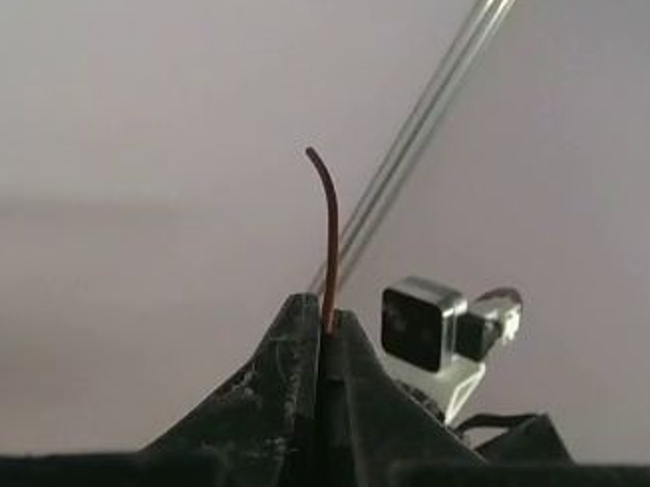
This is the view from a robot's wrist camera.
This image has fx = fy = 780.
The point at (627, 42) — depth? 95.4 cm.
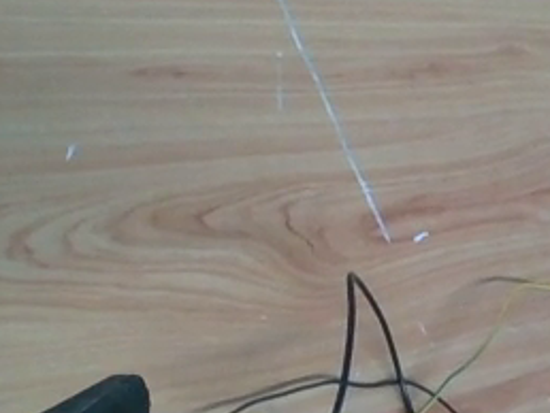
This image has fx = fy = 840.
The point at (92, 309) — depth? 32.6 cm.
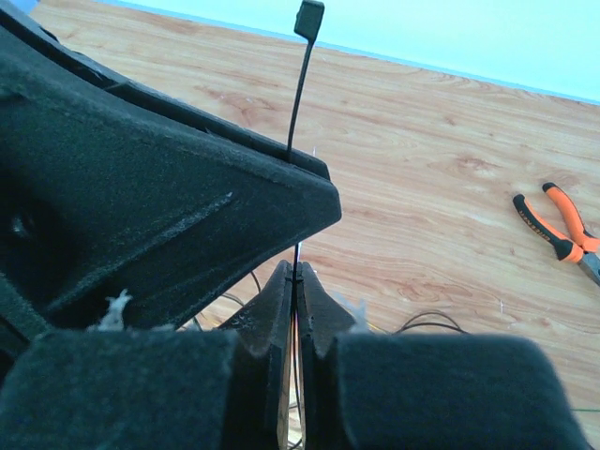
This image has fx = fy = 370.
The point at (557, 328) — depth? 39.2 cm.
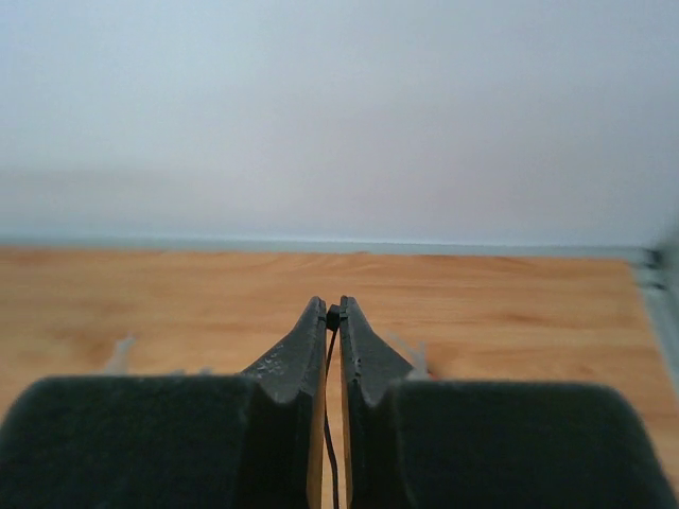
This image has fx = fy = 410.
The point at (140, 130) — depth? 45.8 cm.
